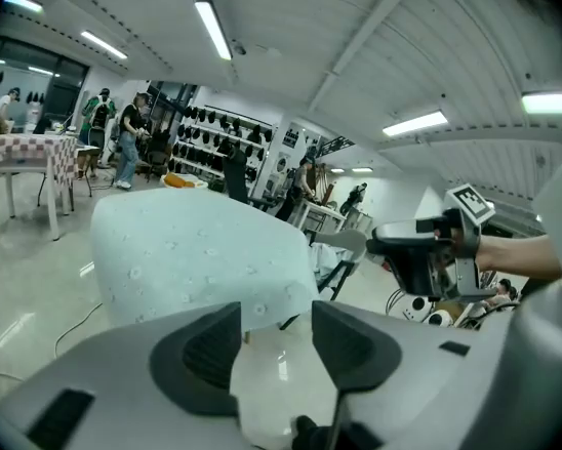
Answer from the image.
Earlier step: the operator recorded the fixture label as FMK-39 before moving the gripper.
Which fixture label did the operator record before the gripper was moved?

FMK-39

How far into the scene is the point at (402,249), counting from the camera? [mm]

167

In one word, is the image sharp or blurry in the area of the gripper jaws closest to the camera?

Blurry

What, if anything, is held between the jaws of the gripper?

The gripper is not holding anything between its jaws.

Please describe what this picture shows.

A wide-angle view from a gripper shows a large indoor workspace with cloth-covered tables, shelves of dark items, several people in the background, and an arm with a handheld device at the right.

